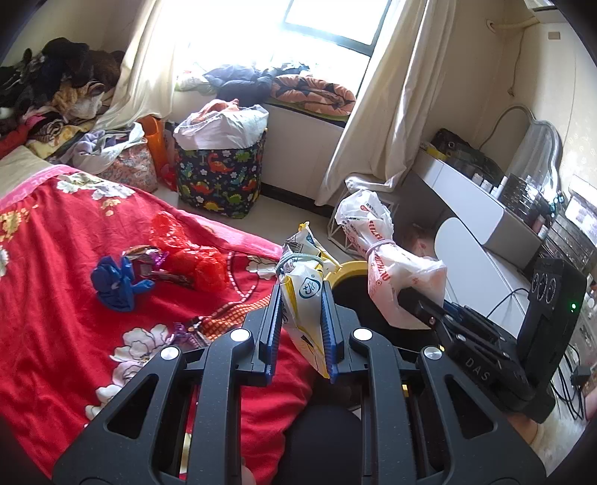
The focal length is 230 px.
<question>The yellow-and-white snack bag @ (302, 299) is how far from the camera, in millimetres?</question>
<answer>109 millimetres</answer>
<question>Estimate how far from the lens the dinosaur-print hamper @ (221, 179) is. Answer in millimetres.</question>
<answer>1120 millimetres</answer>
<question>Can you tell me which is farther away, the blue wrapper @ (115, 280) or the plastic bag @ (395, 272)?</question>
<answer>the blue wrapper</answer>
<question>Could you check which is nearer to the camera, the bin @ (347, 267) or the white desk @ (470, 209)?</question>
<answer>the bin</answer>
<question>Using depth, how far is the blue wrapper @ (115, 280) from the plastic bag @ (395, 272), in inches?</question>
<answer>11.9 inches</answer>
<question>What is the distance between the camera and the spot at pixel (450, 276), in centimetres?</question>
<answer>65.0 centimetres</answer>
